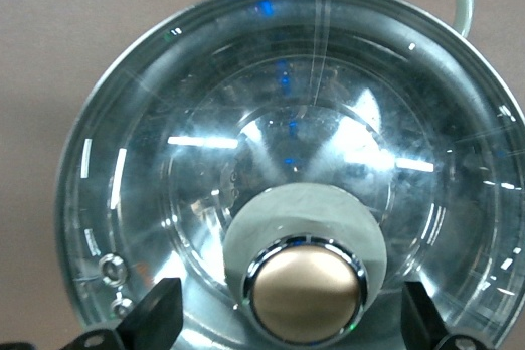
> State the gripper-frame displacement from the fingertips to the lid at x=272, y=85.
1: 1 inch left; 4 inches down; 2 inches forward 2: 1 inch left; 4 inches up; 2 inches forward
2: 1 inch left; 4 inches up; 2 inches forward
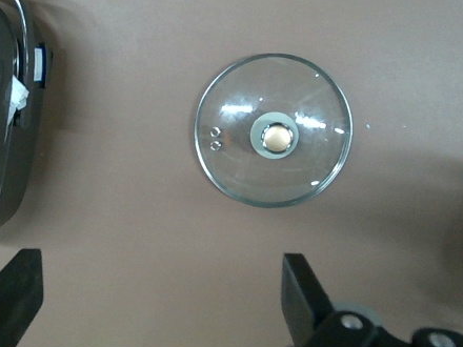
> State the gripper-frame displacement from the fingertips to the lid at x=273, y=122.
1: 5 inches left; 1 inch up; 17 inches forward 2: 5 inches left; 1 inch down; 17 inches forward 3: 5 inches right; 1 inch up; 17 inches forward 4: 5 inches right; 1 inch down; 17 inches forward
3: 5 inches right; 1 inch up; 17 inches forward
